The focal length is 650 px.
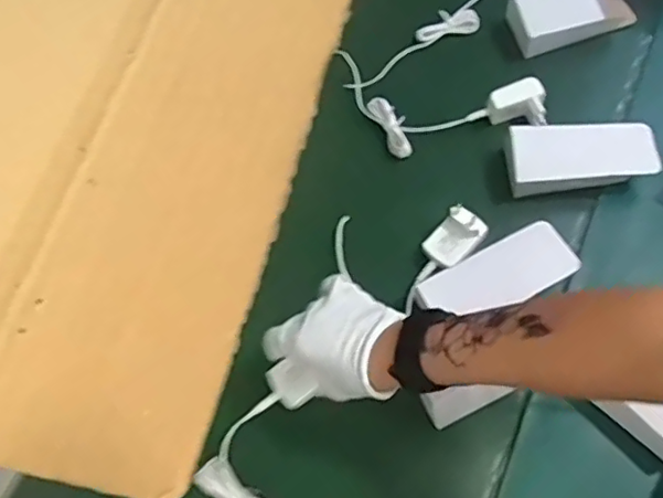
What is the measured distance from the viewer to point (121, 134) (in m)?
0.21

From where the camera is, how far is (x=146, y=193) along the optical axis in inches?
7.99

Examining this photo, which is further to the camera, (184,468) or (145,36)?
(145,36)

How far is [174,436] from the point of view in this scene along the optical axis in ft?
0.59

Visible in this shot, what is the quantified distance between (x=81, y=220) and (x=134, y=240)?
0.054 ft

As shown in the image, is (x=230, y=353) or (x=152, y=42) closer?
(x=230, y=353)

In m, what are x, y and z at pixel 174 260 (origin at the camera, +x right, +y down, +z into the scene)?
(-0.045, 0.003, 0.196)

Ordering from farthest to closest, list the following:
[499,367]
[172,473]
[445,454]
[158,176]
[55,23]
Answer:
[445,454], [499,367], [55,23], [158,176], [172,473]

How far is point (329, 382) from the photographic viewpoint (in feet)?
1.70

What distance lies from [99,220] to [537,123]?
22.53 inches

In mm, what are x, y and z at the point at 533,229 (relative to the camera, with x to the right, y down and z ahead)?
(194, -19, 607)

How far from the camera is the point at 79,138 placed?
0.21m

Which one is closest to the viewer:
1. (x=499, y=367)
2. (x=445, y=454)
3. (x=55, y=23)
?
(x=55, y=23)

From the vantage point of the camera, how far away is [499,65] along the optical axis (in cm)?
73.5

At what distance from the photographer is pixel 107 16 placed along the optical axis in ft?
0.74

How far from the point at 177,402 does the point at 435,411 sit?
1.434ft

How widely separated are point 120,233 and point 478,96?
1.915ft

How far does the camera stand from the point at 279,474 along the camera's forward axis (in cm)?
58.6

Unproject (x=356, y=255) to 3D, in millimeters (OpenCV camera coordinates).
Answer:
(27, 6, 671)

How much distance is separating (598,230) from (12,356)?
60.0 cm

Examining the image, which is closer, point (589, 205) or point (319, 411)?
point (319, 411)

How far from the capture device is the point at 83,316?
190 millimetres

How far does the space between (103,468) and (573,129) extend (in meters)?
0.58
